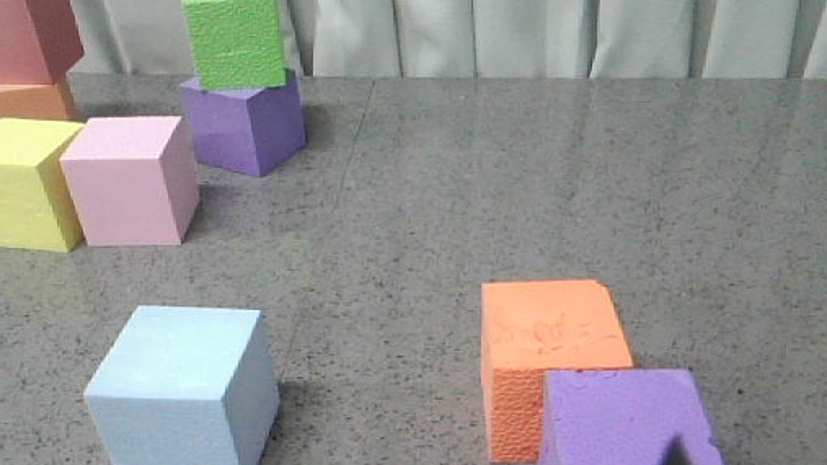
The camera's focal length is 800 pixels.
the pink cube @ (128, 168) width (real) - 8.3 cm
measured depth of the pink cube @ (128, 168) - 48.8 cm
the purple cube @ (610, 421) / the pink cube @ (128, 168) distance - 33.7 cm
